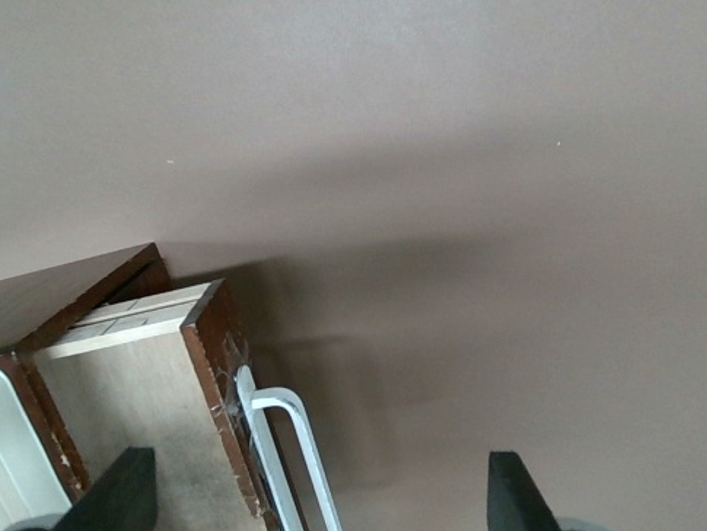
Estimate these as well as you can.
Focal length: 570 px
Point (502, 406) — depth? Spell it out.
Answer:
fifty-six centimetres
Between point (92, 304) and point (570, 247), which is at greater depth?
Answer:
point (570, 247)
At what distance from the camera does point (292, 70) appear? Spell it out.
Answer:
forty-six centimetres
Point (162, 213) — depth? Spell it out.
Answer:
fifty-one centimetres
